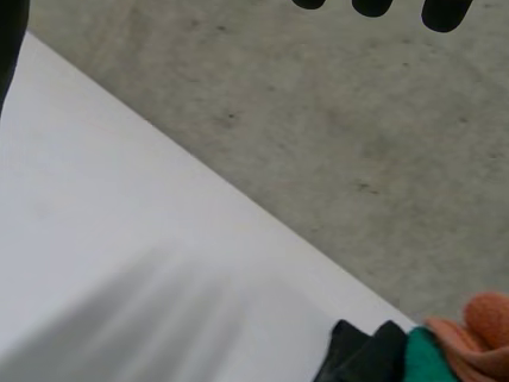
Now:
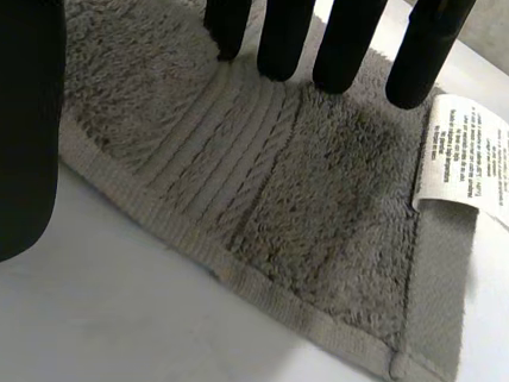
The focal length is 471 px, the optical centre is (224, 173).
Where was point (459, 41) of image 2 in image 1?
[242, 193]
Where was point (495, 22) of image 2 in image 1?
[268, 178]
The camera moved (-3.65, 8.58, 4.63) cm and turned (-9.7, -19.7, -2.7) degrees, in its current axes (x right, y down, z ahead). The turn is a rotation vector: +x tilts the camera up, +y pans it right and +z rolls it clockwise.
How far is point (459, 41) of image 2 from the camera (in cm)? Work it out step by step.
Match in image 1: (242, 193)
Lens distortion: small
Without the rotation = (242, 193) rotated by (9.7, 19.7, 2.7) degrees = (415, 116)
Parallax in y = 116 - 41 = 75 px
Pixels from centre = 116 - 173 = -57 px
Depth = (focal length * move down - pixels from centre * move ahead) / parallax = (471 * 8.58 - (-57) * 4.63) / 75 = (4041.18 - (-263.91)) / 75 = 4305.09 / 75 = 57.4 cm
